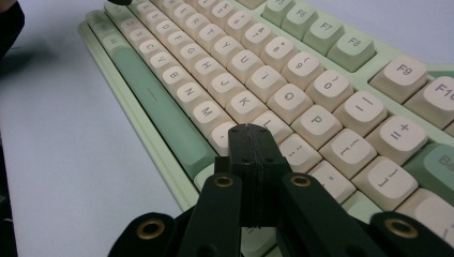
the spacebar - width = 1.7 centimeters
the keyboard compared to the spacebar, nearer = The spacebar
